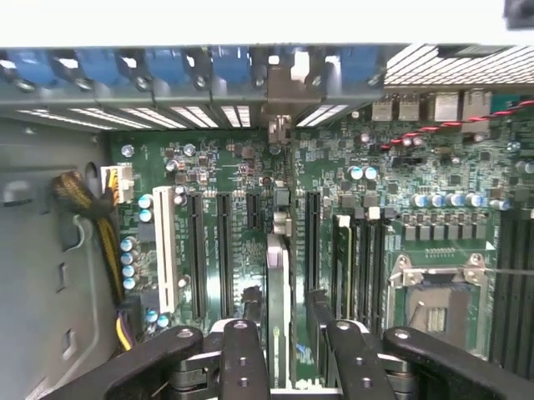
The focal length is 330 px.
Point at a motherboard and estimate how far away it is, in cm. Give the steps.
Position in the image: (371, 214)
Endpoints: (122, 269), (498, 227)
Size in pixels = √((498 − 122)² + (269 − 227)²) = 378 px
Actual size ≈ 27.1 cm
Depth = focal length × actual size / size in pixels = 330 × 27.1 / 378 = 23.7 cm
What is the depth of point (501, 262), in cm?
24.1
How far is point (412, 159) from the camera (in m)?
0.221
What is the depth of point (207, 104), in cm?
12.4
